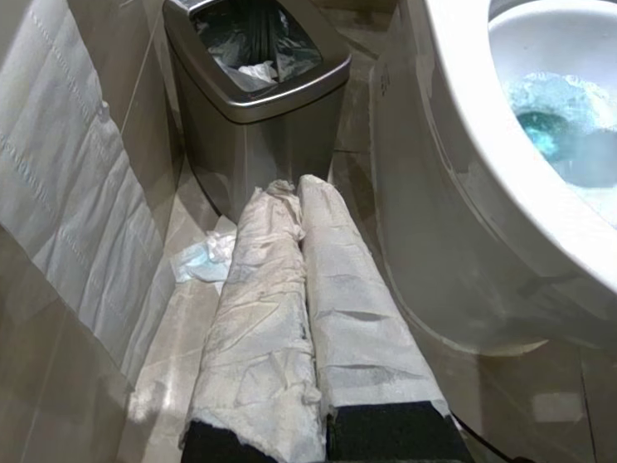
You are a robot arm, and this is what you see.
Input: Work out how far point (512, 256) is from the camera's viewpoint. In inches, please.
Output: 17.3 in.
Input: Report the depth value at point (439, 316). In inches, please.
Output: 31.9 in.
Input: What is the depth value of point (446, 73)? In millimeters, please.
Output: 470 mm.
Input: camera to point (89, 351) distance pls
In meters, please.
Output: 0.538 m.
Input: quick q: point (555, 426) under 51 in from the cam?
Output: Yes.
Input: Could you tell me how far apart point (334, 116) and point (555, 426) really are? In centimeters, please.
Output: 52.0 cm.
